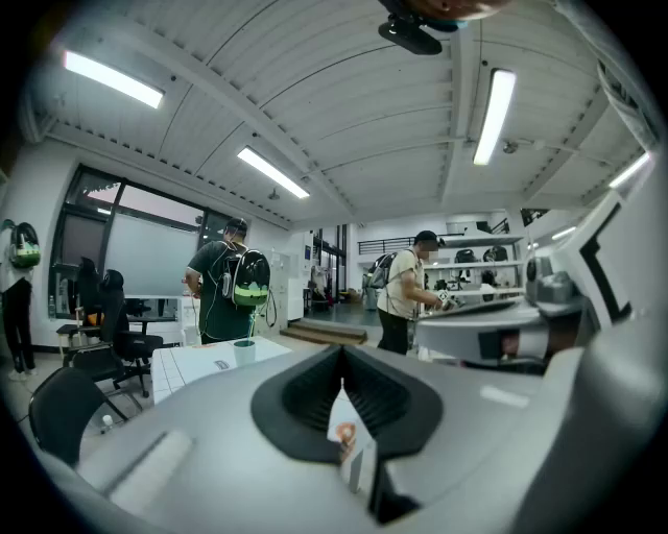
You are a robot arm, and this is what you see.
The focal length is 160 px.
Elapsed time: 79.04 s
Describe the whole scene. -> A wide-angle view shows a bright workspace with long ceiling lights, black chairs and white surfaces. Several people wearing backpacks are standing around the room, one of them at a counter on the right. Part of a grey and black device fills the foreground.
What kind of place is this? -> It is an indoor workspace with white walls, tables and ceiling lights.
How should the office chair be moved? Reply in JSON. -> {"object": "office chair", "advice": "Hold it by the backrest and roll it slowly, keeping clear of people and table legs."}
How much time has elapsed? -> 79.04 seconds
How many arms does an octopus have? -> An octopus has eight arms.
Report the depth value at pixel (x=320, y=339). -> 281 cm
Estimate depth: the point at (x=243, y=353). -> 47 cm
